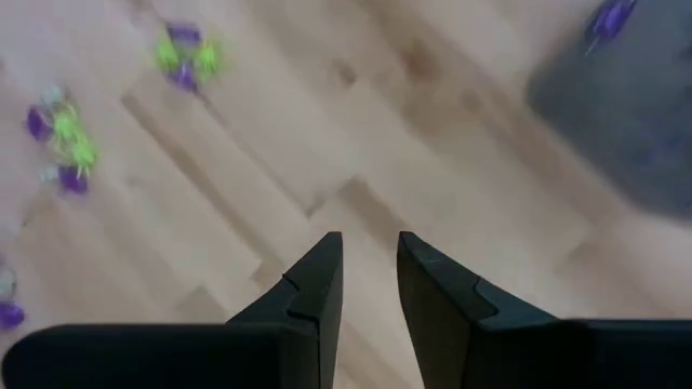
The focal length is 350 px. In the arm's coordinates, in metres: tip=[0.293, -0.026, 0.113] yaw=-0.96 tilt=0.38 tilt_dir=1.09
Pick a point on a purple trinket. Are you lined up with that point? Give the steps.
Purple trinket: pixel (72, 182)
Where the gripper would land: (395, 216)
Error right in the image ≈ -0.229 m
Error up in the image ≈ 0.022 m
Image right, in the arm's axes = (cos(yaw), sin(yaw)) = (cos(-0.96), sin(-0.96)) = (0.574, -0.819)
Image up, in the arm's axes = (-sin(yaw), cos(yaw)) = (0.819, 0.574)
Move = error right × image right + error up × image up = -0.229 × (0.574, -0.819) + 0.022 × (0.819, 0.574) = (-0.113, 0.200) m
Target = tip + move = (0.293, -0.026) + (-0.113, 0.200) = (0.180, 0.174) m
Length of the move = √((-0.113)² + 0.200²) = 0.230 m
Lined up (within 0.02 m)? 0.230 ≥ 0.02, so no
